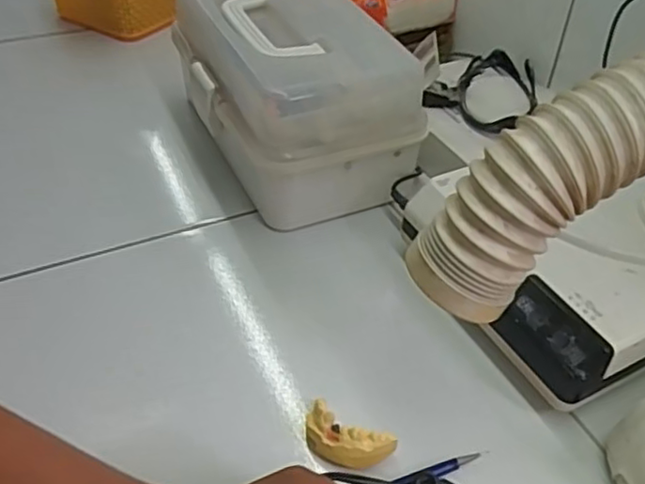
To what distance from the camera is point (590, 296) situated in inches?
15.89

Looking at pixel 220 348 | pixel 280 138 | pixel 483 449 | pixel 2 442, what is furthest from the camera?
pixel 220 348

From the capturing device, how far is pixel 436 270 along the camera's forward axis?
333mm

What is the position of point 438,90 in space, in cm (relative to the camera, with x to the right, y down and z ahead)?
(11.2, -14.4, 61.5)

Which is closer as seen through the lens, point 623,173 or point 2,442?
point 623,173

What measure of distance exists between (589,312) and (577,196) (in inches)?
4.60

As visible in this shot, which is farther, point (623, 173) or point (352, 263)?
point (352, 263)

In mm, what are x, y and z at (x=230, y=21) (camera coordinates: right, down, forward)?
(-78, -189, 565)

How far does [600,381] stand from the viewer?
1.265 ft

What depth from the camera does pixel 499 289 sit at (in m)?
0.329

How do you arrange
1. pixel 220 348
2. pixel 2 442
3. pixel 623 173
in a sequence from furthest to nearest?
pixel 220 348 > pixel 2 442 > pixel 623 173

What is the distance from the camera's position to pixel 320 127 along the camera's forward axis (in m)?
0.496

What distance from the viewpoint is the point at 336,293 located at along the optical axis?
589 millimetres

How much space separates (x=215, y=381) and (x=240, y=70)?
27.4 centimetres

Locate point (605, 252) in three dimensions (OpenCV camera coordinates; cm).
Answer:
(19.5, 0.7, 43.4)

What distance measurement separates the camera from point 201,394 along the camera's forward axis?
23.60 inches

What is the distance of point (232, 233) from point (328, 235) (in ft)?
0.268

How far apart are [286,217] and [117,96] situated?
31.9 centimetres

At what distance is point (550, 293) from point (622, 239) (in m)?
0.074

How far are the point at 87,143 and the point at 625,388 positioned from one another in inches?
24.37

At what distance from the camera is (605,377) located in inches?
15.16

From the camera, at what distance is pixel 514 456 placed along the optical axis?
390 millimetres
